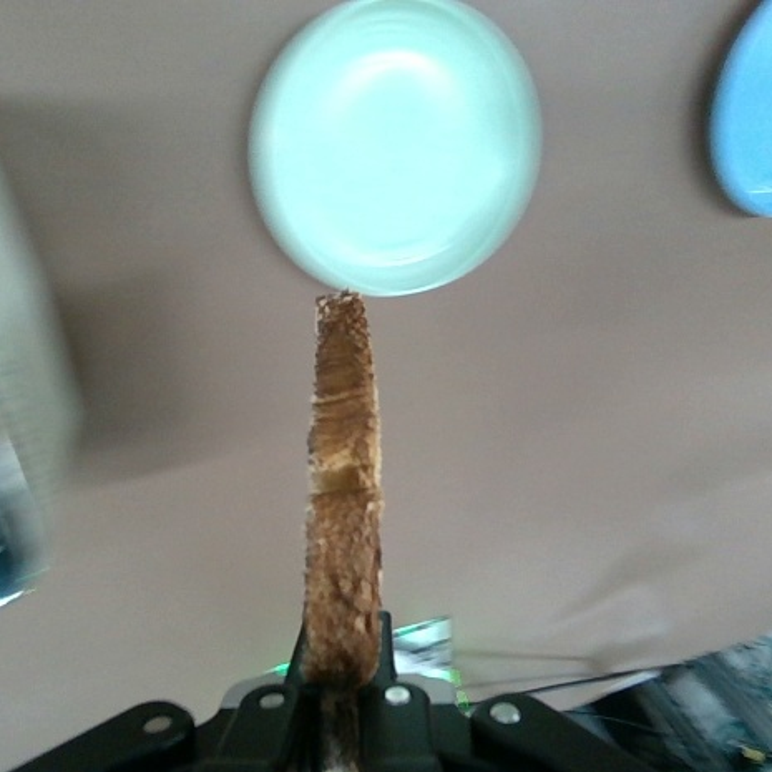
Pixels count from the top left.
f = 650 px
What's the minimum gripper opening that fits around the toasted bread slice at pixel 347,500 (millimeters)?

15mm

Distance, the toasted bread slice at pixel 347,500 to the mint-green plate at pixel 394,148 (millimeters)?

385mm

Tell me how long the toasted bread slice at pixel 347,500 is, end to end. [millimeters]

92mm

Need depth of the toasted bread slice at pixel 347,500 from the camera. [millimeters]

135mm

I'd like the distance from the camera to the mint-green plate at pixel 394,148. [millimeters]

461mm

